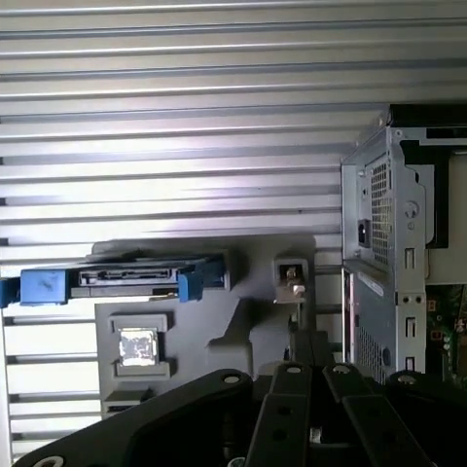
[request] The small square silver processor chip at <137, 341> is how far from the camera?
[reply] About 36.3 centimeters.
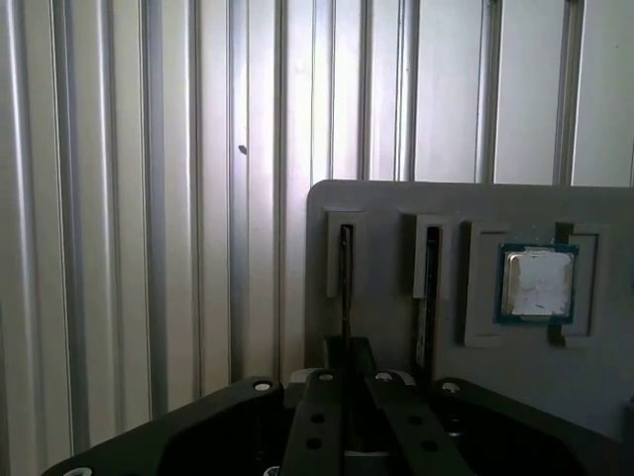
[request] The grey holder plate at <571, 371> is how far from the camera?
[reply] About 19.1 centimeters.
